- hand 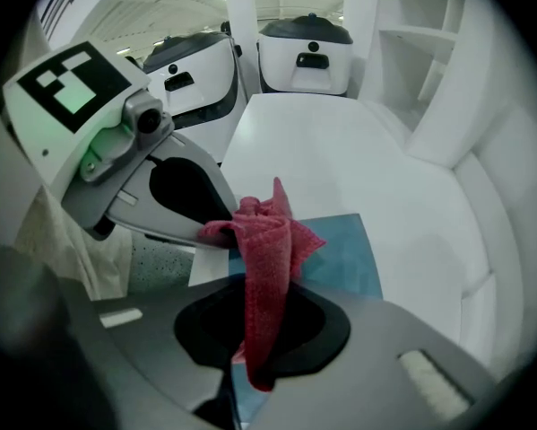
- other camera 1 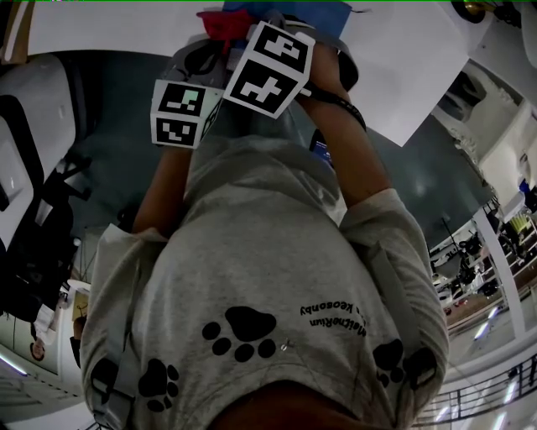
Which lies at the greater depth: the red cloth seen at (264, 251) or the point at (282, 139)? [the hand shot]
point at (282, 139)

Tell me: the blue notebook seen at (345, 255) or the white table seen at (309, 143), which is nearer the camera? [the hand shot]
blue notebook

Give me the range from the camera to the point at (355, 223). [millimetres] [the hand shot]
137

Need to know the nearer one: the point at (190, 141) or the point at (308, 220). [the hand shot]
point at (190, 141)

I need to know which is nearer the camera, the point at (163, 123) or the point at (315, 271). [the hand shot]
point at (163, 123)

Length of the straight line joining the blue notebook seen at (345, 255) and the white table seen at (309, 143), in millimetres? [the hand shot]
182

